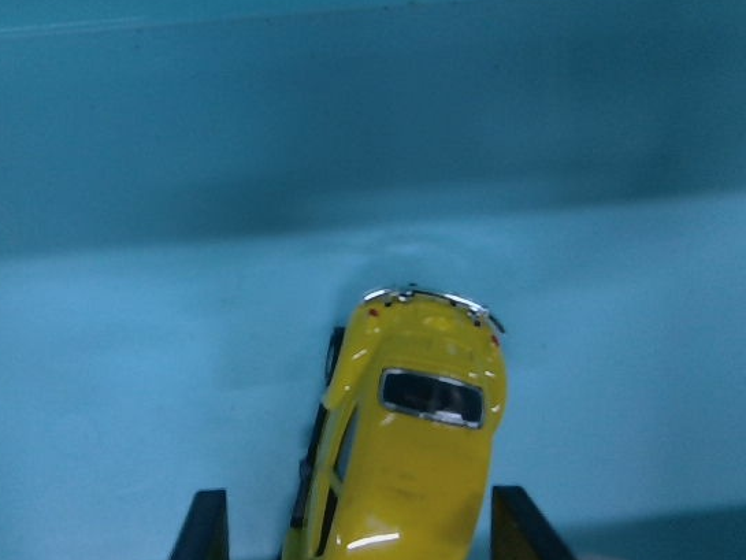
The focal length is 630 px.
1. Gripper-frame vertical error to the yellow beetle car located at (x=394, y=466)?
up 0.018 meters
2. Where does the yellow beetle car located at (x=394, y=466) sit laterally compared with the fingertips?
right 0.008 meters
